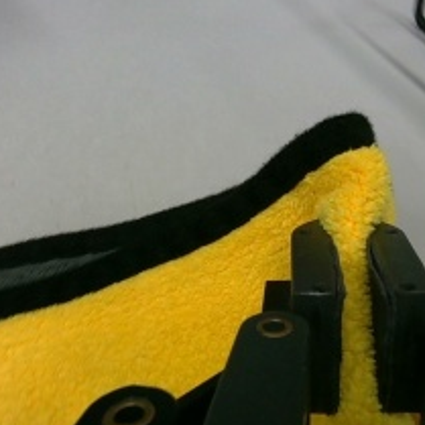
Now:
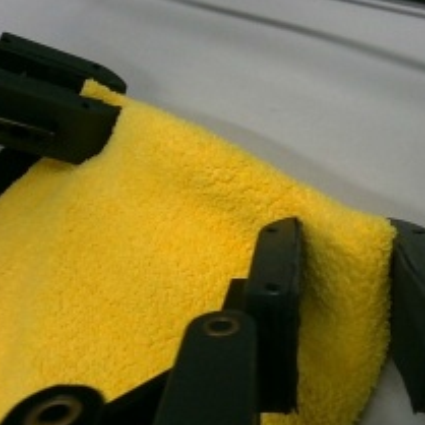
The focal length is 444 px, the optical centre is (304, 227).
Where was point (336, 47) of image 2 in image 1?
out of view
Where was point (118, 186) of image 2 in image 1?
hidden
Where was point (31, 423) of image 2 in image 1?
on the gripper
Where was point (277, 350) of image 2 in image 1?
on the gripper
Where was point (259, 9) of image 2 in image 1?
out of view
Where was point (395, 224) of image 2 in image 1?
on the gripper
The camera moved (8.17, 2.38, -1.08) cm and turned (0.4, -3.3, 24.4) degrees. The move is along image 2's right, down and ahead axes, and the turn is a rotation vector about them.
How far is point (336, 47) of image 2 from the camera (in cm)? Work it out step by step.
Match in image 1: out of view, so can't triangulate
Estimated depth ~ 15.7 cm
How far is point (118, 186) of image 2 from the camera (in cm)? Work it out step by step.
Match in image 1: hidden, so can't triangulate
Estimated depth ~ 13.1 cm
